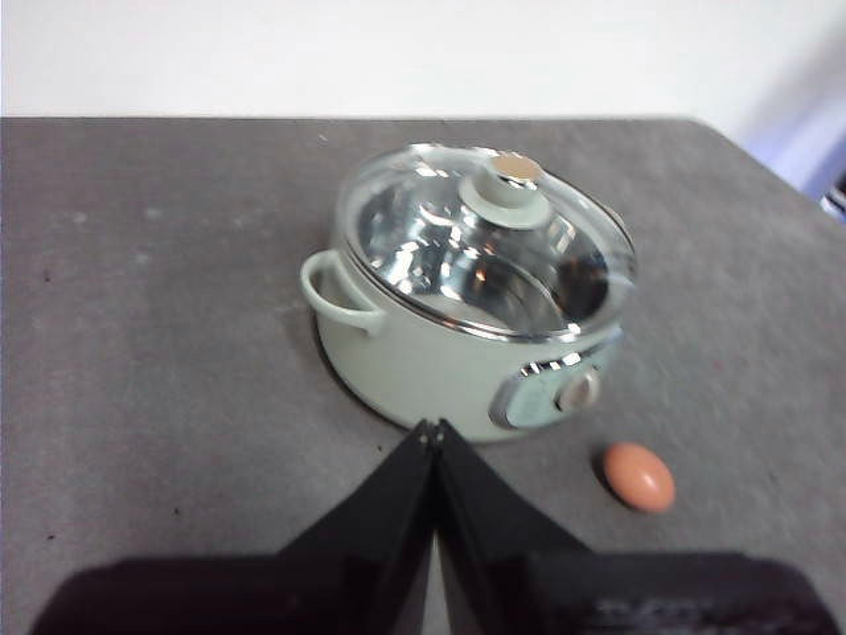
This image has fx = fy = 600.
the egg along-axis distance ahead of gripper: 28 cm
the pot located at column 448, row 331 depth along approach from fingertips: 24 cm
hand-cam up/down offset from the gripper axis to the egg: Down 20 cm
lateral correction for the pot: Right
the egg left-right relation to gripper: Right
